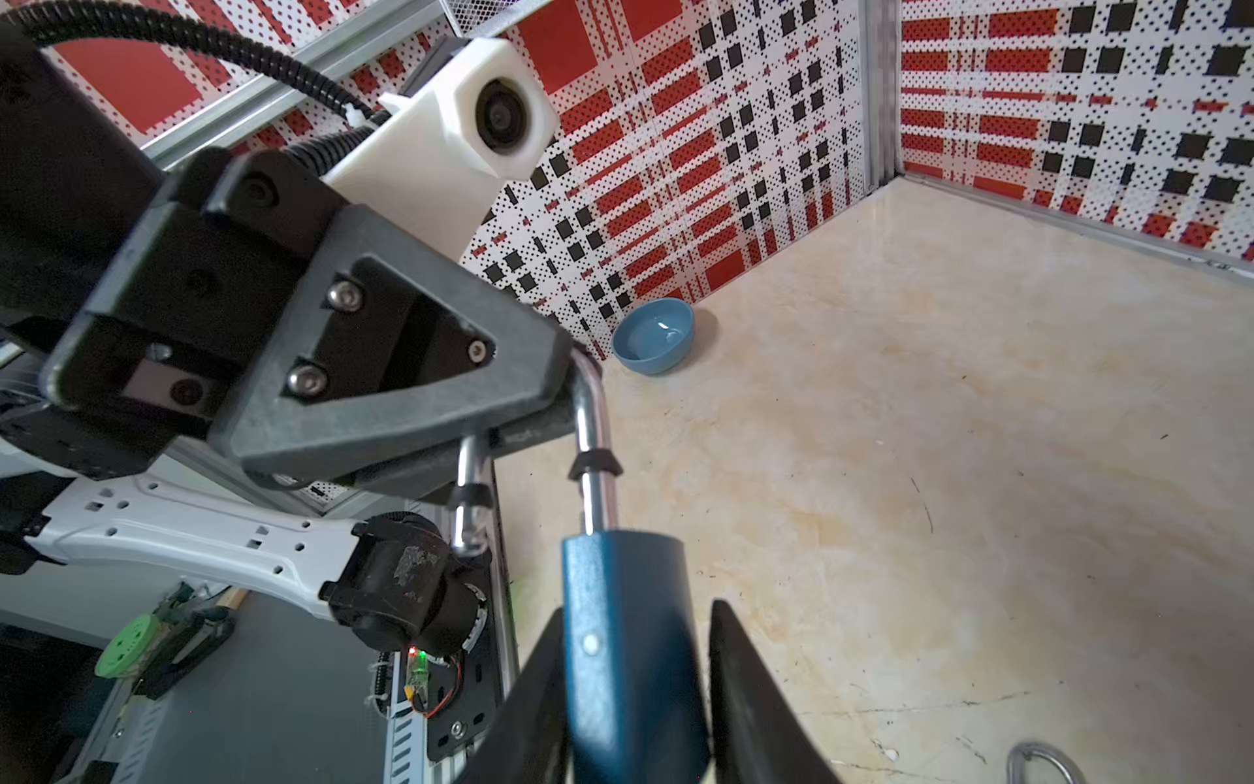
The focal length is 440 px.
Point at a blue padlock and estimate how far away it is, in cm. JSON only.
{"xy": [624, 645], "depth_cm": 6.7}
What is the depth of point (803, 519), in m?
0.390
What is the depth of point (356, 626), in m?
0.342
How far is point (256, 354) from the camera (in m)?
0.108
